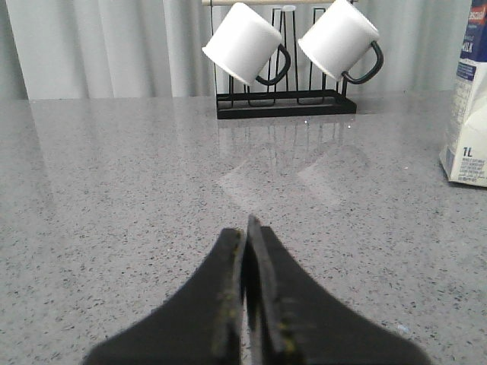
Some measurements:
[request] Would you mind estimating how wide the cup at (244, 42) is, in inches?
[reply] approx. 3.3 inches
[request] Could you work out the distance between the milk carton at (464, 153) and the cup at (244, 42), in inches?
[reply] approx. 12.2 inches
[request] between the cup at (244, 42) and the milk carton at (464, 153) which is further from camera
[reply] the cup
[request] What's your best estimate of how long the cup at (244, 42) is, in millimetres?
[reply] approx. 122 millimetres
